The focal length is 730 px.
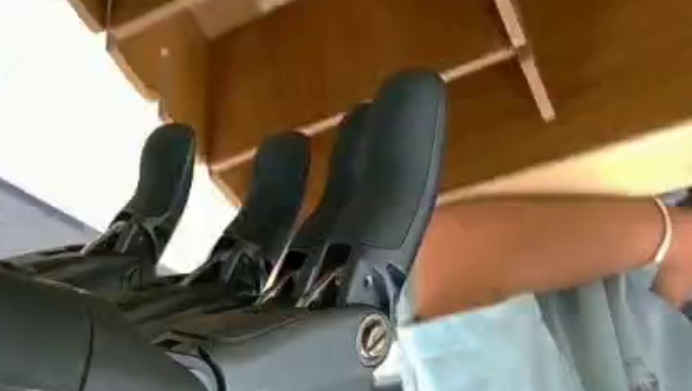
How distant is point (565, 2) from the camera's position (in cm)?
22.5

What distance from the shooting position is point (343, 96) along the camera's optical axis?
0.698ft

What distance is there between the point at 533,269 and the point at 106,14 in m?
0.40

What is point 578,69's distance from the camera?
0.704 ft

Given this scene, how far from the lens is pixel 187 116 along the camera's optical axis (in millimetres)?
225

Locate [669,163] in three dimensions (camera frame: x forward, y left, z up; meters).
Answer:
(0.540, -0.236, 0.024)

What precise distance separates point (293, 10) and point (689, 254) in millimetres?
493

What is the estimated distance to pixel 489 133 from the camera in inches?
8.63

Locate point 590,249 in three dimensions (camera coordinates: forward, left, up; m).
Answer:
(0.551, -0.181, -0.040)

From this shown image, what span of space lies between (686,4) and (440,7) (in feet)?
0.23

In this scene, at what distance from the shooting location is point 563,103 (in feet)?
0.70

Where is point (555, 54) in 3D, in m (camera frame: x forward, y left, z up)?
(0.220, -0.063, 0.043)

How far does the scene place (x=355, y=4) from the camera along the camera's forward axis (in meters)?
0.23

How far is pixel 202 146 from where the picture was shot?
0.746ft

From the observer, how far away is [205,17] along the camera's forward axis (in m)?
0.24
